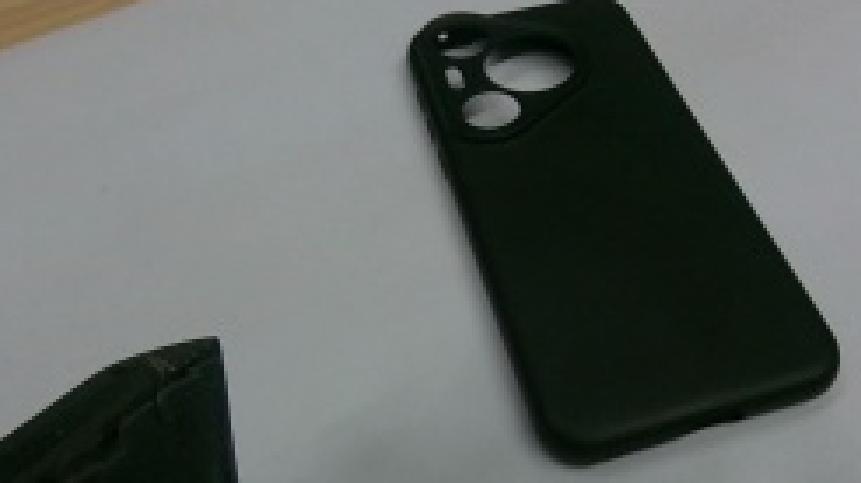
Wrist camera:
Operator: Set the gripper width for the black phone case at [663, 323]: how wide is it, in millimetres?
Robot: 75 millimetres.
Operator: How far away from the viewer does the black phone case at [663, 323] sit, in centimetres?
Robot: 18.8 centimetres.
